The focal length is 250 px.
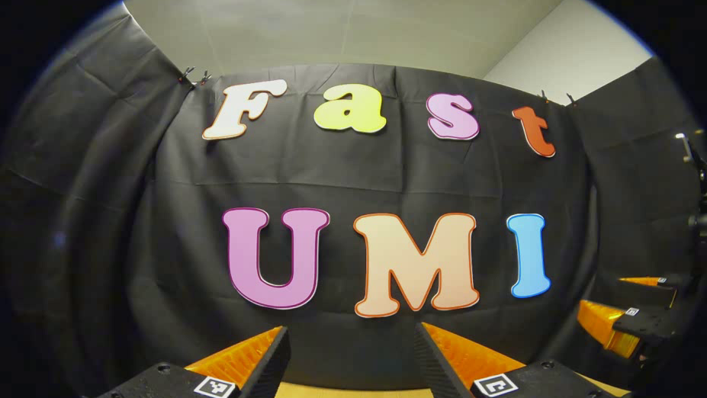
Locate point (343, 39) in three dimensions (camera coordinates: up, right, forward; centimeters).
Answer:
(160.6, -8.5, 170.4)

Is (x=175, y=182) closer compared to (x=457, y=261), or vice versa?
(x=457, y=261)

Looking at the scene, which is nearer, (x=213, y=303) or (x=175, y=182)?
(x=213, y=303)

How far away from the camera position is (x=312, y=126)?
0.75 meters

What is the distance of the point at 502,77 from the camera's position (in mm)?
1621

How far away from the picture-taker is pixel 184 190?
65.6cm

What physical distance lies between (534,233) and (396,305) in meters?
0.47

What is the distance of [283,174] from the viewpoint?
0.67m

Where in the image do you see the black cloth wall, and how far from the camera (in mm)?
[353,249], 591 mm

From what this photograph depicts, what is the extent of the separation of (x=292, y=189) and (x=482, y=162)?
576 millimetres

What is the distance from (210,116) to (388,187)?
0.75 metres

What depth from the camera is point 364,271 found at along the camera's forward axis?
57.5cm

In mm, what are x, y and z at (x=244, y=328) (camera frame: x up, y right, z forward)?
(-406, -313, 547)

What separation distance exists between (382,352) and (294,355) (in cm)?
24.9

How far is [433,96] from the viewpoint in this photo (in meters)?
0.80

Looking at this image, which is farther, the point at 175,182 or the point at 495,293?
the point at 175,182

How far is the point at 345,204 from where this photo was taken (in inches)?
25.00

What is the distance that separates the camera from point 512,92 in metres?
0.82
